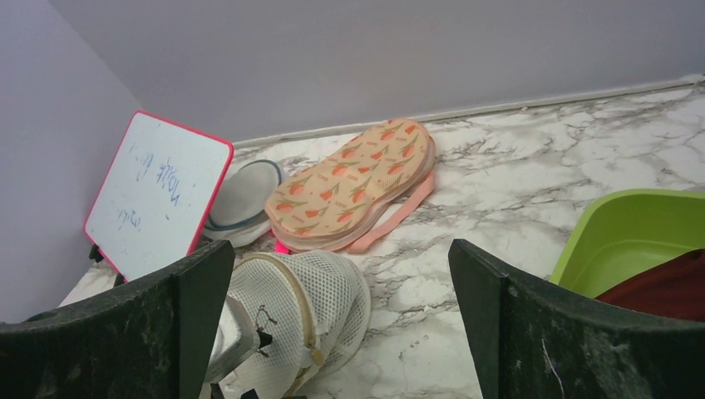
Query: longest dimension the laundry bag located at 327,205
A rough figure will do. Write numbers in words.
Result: twenty-nine centimetres
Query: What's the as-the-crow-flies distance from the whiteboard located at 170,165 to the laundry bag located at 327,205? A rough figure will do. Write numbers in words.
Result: thirty centimetres
